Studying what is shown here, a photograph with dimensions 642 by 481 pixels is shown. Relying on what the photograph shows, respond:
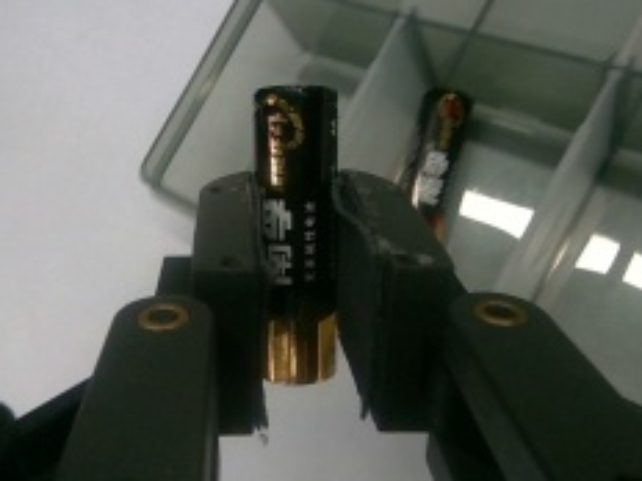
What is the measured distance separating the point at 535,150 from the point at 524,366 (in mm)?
113

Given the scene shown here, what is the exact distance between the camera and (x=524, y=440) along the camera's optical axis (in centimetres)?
5.7

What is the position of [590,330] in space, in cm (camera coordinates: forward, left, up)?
(15.2, -6.4, -2.2)

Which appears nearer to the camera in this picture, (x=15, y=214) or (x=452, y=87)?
(x=452, y=87)

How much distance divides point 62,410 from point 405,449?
112 millimetres

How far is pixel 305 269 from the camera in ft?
0.312

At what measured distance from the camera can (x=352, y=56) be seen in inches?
7.32

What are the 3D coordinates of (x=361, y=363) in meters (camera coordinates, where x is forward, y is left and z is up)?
(0.086, -0.005, -0.017)

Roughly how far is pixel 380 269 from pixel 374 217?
0.035 feet

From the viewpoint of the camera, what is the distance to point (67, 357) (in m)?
0.205

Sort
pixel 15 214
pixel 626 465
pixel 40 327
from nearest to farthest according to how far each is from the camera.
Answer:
pixel 626 465 → pixel 40 327 → pixel 15 214

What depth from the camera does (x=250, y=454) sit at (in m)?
0.173

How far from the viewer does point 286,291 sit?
9.5cm

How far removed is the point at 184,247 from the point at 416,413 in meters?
0.131

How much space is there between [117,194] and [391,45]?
0.396ft

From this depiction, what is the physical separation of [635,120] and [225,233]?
10.5 cm

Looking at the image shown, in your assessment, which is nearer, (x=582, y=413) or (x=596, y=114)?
(x=582, y=413)

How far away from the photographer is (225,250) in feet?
0.253

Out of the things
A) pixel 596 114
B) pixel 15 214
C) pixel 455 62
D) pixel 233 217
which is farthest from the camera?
pixel 15 214

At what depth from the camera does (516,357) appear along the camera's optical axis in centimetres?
6.8

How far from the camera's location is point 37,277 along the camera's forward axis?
220mm

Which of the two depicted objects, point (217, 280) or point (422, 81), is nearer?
point (217, 280)

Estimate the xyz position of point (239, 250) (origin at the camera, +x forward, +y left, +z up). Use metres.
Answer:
(0.077, 0.011, -0.001)
